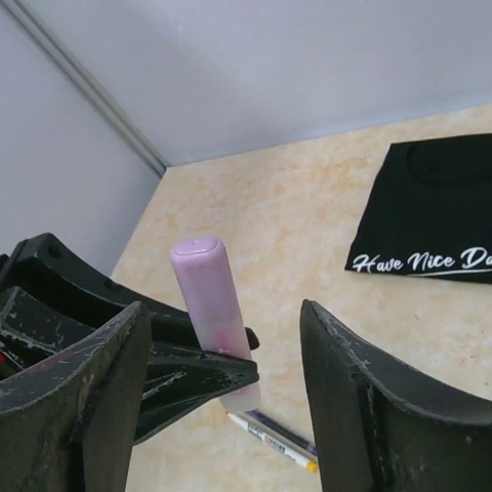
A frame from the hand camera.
Q1. Is `depth(the pale pink pen @ (x=199, y=255)) - depth(the white pen @ (x=250, y=427))` positive or negative?
A) positive
B) negative
A1. B) negative

Q2. A gripper starting at the camera moves straight at a fixed speed. Which of the white pen @ (x=250, y=427) or the pale pink pen @ (x=199, y=255) takes less time to reach?
A) the pale pink pen
B) the white pen
A2. A) the pale pink pen

Q3. Which is nearer to bumping into the bottom border of the picture: the white pen @ (x=250, y=427) or the pale pink pen @ (x=199, y=255)?
A) the white pen
B) the pale pink pen
A3. A) the white pen

Q4. Which of the white pen @ (x=250, y=427) or the pale pink pen @ (x=199, y=255) would a wiper moving upward from the image's bottom border reach sooner?
A) the pale pink pen
B) the white pen
A4. B) the white pen

